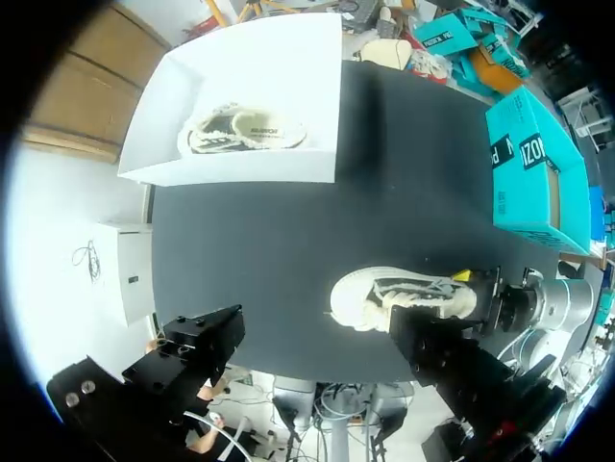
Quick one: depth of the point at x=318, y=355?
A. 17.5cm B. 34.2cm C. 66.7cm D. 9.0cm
B

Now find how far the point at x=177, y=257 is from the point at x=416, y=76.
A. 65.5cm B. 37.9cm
A

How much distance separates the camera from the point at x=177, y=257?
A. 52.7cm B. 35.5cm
B

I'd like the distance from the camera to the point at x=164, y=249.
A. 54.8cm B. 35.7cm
B

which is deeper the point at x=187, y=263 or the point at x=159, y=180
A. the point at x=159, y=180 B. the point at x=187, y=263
B

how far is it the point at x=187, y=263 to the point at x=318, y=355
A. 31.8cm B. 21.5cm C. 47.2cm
A

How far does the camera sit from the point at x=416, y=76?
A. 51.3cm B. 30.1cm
B

